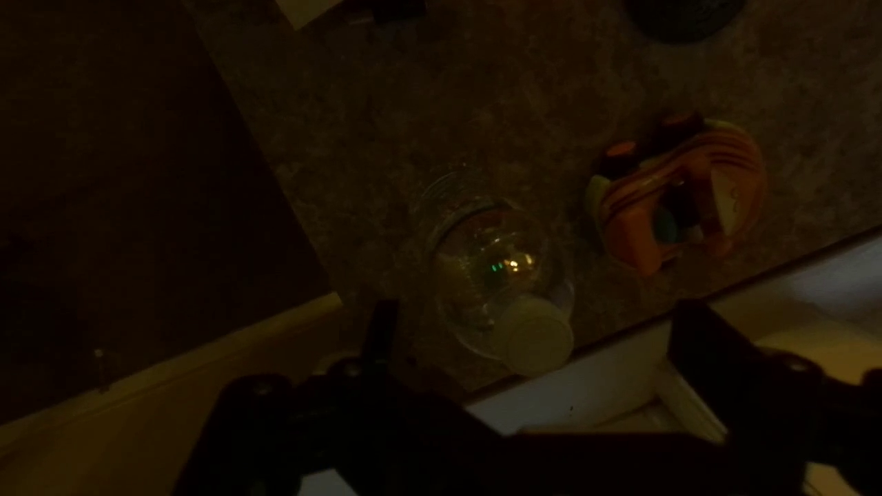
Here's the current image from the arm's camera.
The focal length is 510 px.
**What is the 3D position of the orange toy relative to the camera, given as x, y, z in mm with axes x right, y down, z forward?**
155, -38, 316

